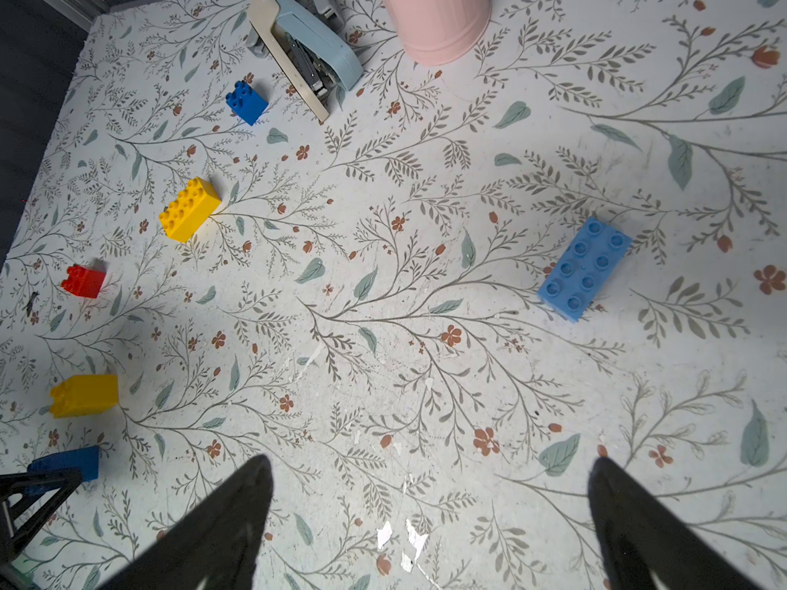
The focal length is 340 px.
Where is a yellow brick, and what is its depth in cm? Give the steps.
Position in the image: (188, 211)
Endpoints: (167, 235), (211, 184)
Size in pixels = sqrt((211 - 167)^2 + (235 - 184)^2) = 67 px
True size ≈ 7.0 cm
Distance from the camera = focal length * true size / size in pixels = 340 * 7.0 / 67 = 35.5 cm
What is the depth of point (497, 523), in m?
0.235
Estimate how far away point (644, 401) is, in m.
0.223
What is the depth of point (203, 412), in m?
0.331
